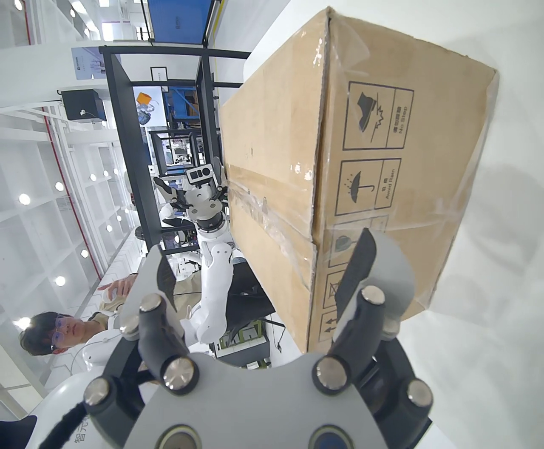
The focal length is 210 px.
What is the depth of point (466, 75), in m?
0.128
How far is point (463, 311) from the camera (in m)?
0.196
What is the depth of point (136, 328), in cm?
7.6
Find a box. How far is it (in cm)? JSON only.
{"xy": [372, 134], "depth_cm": 11.6}
